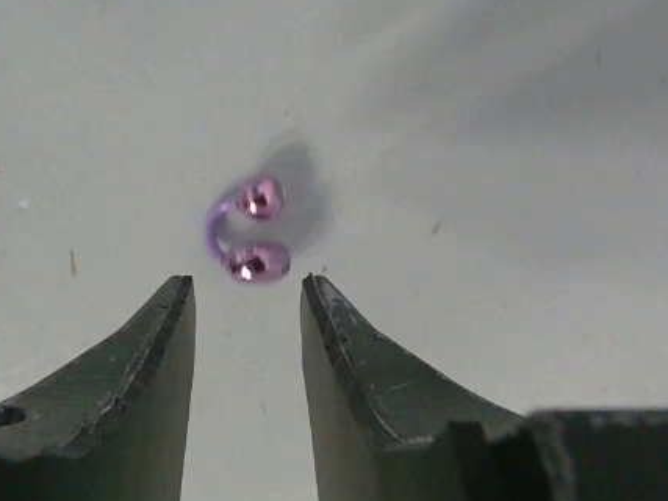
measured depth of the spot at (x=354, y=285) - 19.7 cm
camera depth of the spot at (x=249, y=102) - 18.3 cm
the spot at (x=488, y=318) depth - 19.9 cm
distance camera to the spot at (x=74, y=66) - 18.0 cm
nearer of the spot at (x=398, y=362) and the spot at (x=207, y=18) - the spot at (x=398, y=362)
